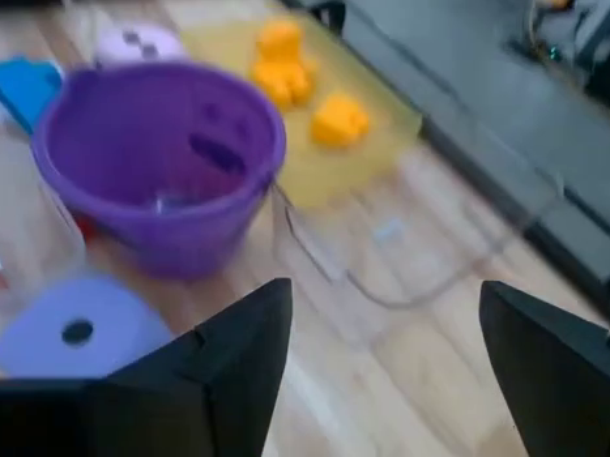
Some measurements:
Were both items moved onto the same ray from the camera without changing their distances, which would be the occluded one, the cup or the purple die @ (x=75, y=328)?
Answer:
the cup
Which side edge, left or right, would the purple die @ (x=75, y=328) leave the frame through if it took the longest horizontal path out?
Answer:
right
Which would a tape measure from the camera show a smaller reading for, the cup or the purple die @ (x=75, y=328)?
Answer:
the purple die
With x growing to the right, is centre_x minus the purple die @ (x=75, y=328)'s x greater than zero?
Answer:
yes
